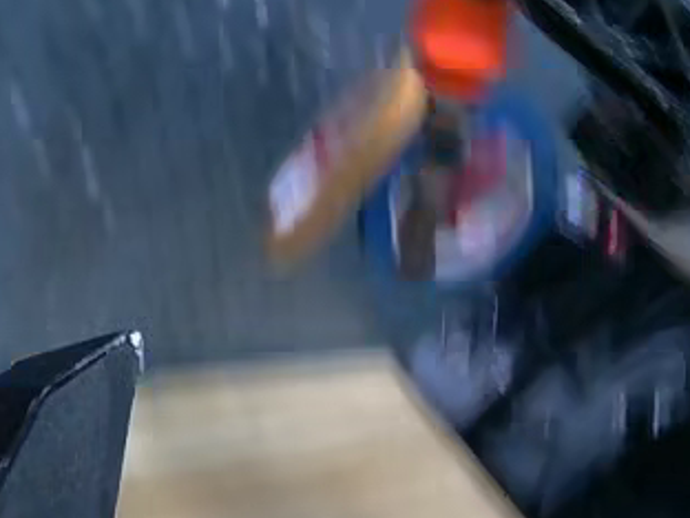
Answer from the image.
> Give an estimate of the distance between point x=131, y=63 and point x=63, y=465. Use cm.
Estimated: 28.4 cm.
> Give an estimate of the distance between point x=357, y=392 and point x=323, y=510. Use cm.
Estimated: 15.3 cm.
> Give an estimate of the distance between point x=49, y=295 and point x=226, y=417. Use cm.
Estimated: 17.1 cm.
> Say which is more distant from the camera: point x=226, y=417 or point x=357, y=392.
The farther one is point x=357, y=392.
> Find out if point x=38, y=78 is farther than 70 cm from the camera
nope
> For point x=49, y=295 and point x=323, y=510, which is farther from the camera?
Point x=323, y=510 is farther.
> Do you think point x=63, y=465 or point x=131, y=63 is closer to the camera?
Should be point x=63, y=465.
